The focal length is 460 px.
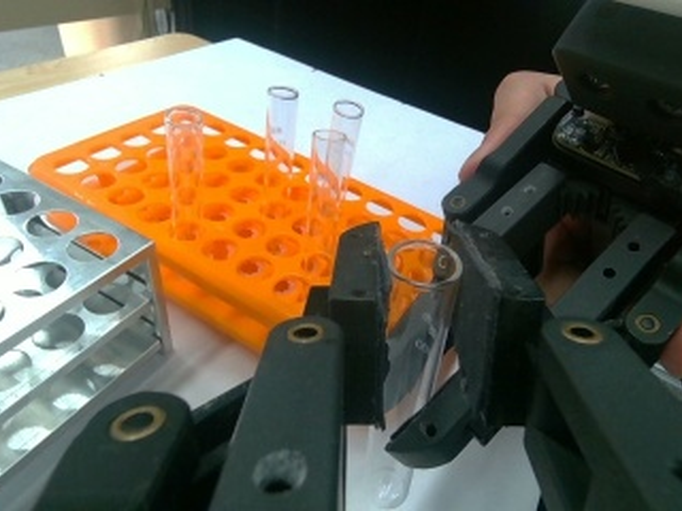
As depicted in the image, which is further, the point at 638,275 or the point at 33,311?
the point at 33,311

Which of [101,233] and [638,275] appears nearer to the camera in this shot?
[638,275]

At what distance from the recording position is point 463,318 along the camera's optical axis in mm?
89

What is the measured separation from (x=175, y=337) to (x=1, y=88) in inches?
15.27

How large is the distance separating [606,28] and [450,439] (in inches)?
3.98

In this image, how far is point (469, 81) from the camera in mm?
1072

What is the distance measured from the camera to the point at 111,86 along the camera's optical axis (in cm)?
46.0

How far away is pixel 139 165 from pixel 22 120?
0.184m

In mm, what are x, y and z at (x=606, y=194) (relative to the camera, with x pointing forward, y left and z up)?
(130, -77, 18)

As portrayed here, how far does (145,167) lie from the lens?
28.6 cm

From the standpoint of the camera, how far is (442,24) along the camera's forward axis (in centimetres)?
105.4

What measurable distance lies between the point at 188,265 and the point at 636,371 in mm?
202

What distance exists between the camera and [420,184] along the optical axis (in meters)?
0.398

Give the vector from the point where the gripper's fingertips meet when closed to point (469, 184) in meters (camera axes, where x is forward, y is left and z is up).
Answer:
(0.030, -0.023, 0.029)

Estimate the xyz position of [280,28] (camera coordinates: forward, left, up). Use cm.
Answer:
(135.6, 17.5, 66.5)

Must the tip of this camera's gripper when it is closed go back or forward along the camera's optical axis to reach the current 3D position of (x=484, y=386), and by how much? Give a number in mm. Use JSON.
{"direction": "back", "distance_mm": 33}

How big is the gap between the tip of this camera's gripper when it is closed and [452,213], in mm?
38

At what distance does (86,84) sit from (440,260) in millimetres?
482

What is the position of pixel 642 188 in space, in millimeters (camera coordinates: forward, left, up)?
(118, -81, 18)

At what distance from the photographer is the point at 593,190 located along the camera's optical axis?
13.1cm

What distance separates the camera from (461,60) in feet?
3.495

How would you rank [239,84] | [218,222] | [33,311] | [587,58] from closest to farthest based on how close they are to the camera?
1. [587,58]
2. [33,311]
3. [218,222]
4. [239,84]

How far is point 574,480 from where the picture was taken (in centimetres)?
6.5

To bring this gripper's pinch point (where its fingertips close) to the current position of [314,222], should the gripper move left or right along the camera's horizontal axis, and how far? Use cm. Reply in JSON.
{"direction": "left", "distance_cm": 3.0}

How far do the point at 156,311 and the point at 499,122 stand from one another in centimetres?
17.1

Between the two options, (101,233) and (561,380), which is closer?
(561,380)

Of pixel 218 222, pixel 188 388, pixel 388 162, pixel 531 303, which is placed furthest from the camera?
pixel 388 162
